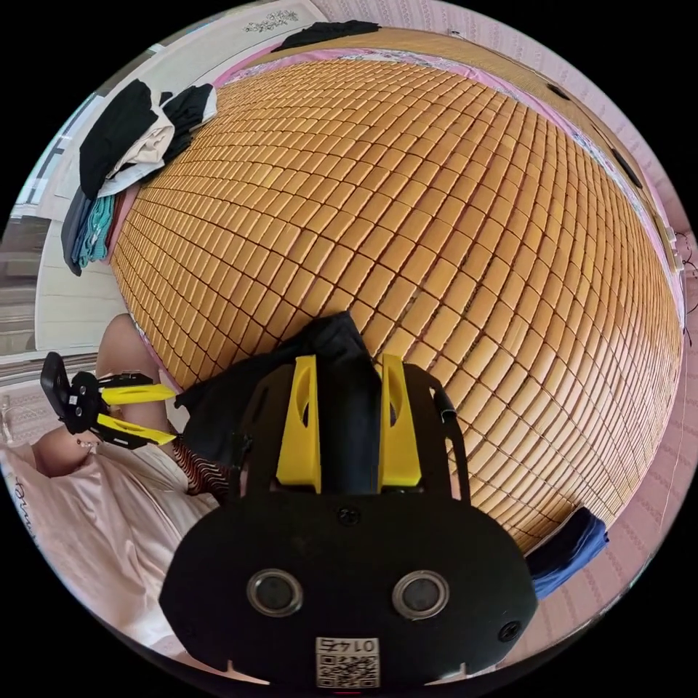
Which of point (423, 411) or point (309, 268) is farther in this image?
point (309, 268)

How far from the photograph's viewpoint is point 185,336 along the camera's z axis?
0.23m

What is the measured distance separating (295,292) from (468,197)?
207mm

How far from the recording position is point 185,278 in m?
0.22

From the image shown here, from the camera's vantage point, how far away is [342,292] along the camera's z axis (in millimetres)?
183

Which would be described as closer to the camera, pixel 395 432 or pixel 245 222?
pixel 395 432

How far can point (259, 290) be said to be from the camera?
201mm

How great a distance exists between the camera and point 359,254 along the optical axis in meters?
0.18

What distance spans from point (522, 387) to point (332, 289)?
0.678 ft

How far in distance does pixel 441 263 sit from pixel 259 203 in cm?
22.4

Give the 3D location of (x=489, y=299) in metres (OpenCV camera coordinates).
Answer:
(0.126, -0.052, 0.156)

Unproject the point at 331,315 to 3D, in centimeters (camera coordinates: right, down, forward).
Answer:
(-1.8, -3.8, 18.4)

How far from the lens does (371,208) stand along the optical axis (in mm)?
174

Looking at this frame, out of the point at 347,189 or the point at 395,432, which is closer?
the point at 395,432

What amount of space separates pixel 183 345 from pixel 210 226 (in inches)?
6.69

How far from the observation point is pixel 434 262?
0.542ft

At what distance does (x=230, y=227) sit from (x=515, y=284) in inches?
12.95

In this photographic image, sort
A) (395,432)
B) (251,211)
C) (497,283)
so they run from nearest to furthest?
(395,432) < (497,283) < (251,211)

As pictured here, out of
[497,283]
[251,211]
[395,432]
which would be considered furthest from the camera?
[251,211]

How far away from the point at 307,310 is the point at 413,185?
174 millimetres

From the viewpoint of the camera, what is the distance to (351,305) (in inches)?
7.19

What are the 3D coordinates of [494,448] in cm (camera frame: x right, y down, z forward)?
(14.5, 9.2, 16.3)

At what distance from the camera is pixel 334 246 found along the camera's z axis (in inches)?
7.21
